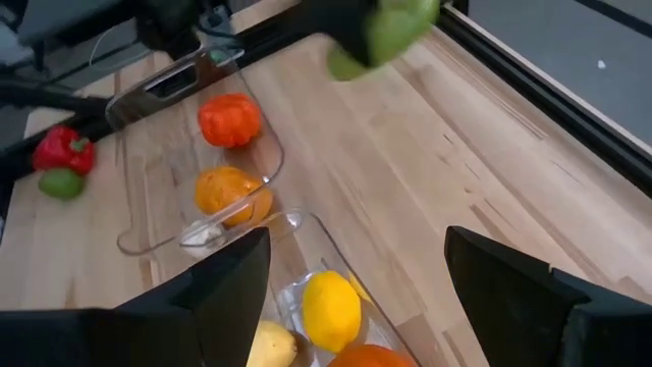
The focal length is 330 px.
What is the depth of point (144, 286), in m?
0.385
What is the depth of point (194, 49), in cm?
50.2
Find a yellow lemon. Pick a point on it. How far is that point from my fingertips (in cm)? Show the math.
Where the fingertips would meet: at (364, 241), depth ~ 10.9 cm
Yellow lemon: at (331, 300), depth ~ 28.0 cm
Ahead = object depth - fingertip depth = 28.0 - 10.9 = 17.1 cm
Right of the fingertips ~ -1.1 cm
Down from the fingertips ~ 7.9 cm
Straight-line distance = sqrt(ahead**2 + right**2 + down**2) = sqrt(17.1**2 + (-1.1)**2 + 7.9**2) = 18.9 cm
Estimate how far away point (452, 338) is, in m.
0.285
